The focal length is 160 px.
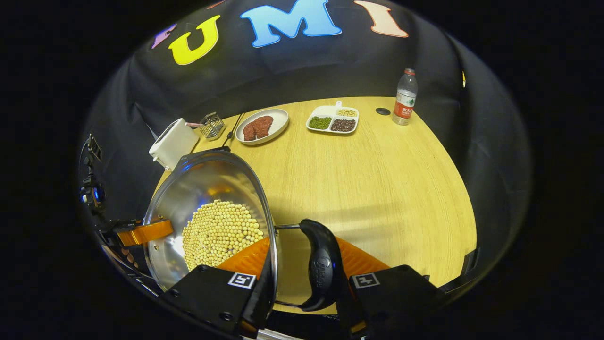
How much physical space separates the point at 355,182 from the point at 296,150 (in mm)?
193

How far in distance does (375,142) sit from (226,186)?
1.244 ft

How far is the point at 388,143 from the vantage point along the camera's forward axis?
14.51 inches

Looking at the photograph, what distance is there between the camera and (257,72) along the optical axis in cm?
48.9

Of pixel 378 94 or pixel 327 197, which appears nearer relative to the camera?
pixel 327 197

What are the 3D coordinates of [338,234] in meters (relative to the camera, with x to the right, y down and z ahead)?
(0.068, 0.130, 0.261)

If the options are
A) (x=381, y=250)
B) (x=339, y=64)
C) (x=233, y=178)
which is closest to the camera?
(x=233, y=178)

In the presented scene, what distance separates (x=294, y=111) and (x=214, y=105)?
0.439m

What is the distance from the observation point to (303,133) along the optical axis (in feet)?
1.519

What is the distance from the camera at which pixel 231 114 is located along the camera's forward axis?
2.199ft

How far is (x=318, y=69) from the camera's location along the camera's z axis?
18.78 inches

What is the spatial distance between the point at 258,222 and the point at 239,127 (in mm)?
482

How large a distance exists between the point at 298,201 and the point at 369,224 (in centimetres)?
15.8

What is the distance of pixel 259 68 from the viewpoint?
1.551 ft

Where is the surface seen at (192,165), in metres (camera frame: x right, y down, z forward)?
(-0.170, -0.015, 0.187)

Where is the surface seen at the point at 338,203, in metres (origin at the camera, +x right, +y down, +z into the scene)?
(0.073, 0.070, 0.301)

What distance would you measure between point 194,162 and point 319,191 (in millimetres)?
254

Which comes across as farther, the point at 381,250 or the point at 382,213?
the point at 382,213

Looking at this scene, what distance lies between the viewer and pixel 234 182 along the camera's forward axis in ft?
0.619

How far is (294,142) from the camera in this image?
1.459 feet

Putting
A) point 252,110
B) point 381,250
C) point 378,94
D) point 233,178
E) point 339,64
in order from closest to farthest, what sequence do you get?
point 233,178
point 381,250
point 339,64
point 378,94
point 252,110

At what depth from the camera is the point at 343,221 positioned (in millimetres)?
274

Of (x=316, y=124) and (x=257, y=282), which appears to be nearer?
(x=257, y=282)
